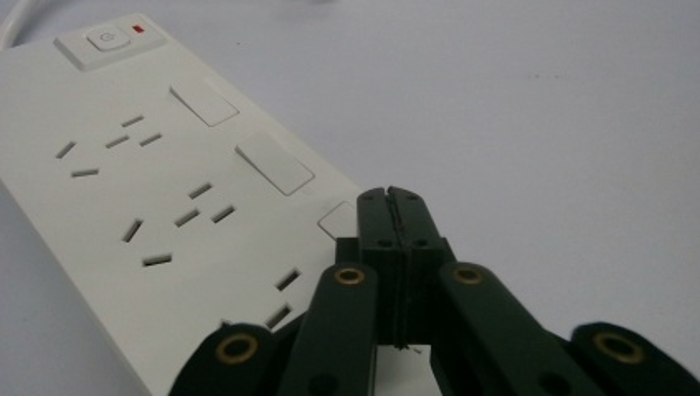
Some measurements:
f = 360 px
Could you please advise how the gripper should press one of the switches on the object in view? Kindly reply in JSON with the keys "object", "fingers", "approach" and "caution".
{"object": "white power strip", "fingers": "keep them closed so the tips act as a single pusher", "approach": "line the tips up over one end of the switch and press straight down gently", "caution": "keep the tips away from the socket slots and stop once the switch moves"}
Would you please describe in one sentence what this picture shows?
A black gripper with its fingers closed is held above a white power strip with socket slots and switches, which lies on a plain pale surface.
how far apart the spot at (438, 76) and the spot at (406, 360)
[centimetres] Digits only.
17.9
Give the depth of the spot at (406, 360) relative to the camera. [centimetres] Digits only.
8.7
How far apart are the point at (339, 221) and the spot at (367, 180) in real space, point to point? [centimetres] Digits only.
4.8
